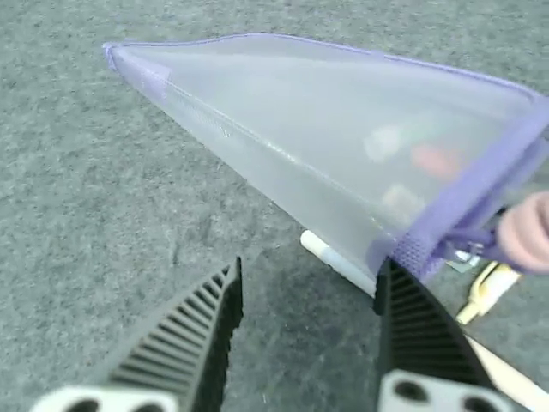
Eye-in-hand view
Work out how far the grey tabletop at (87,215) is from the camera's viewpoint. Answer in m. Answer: about 0.225 meters
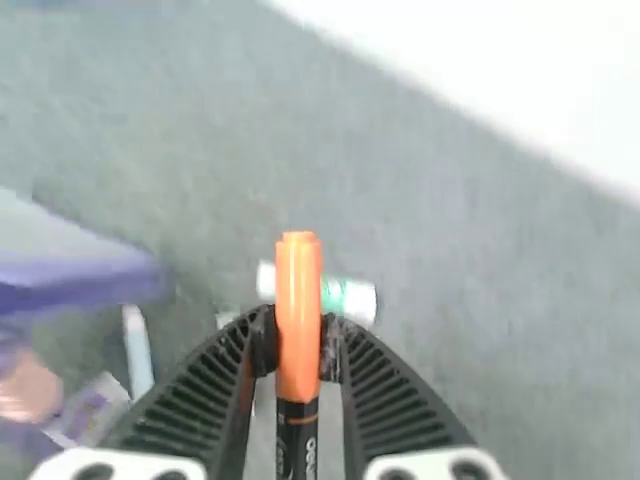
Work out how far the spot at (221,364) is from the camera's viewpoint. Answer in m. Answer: about 0.104 meters
